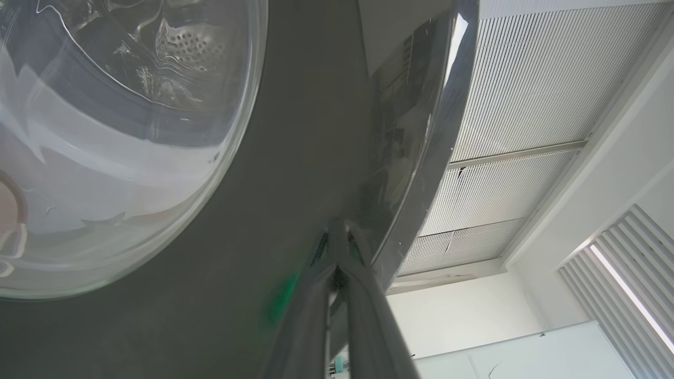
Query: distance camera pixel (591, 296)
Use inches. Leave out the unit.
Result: 74.8
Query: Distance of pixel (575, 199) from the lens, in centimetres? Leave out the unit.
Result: 199.1
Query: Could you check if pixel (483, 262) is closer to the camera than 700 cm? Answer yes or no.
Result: Yes.
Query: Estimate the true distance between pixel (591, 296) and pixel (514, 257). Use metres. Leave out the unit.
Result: 0.768
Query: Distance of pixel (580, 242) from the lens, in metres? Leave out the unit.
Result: 1.962
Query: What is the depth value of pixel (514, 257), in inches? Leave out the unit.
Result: 104.0
